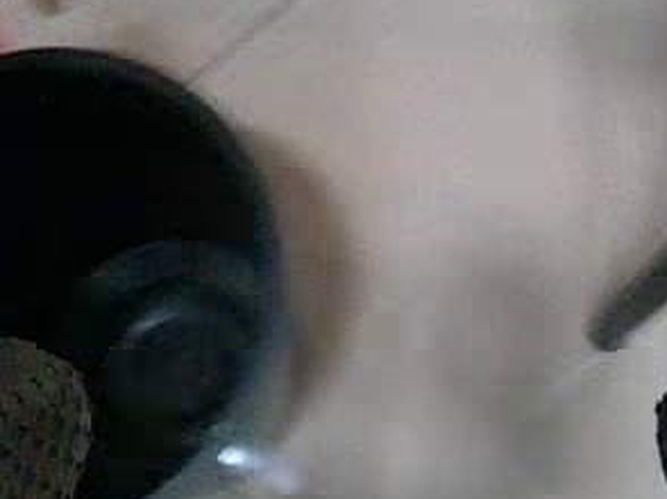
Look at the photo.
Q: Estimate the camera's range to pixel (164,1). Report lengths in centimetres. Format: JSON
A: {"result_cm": 77.6}
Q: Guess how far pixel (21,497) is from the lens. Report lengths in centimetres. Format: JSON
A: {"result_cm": 8.5}
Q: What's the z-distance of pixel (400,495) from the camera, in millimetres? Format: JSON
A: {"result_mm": 653}
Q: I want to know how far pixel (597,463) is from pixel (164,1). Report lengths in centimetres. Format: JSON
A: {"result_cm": 50.3}
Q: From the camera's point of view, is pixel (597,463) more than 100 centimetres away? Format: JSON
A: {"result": false}
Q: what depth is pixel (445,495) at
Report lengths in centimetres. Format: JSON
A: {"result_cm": 64.9}
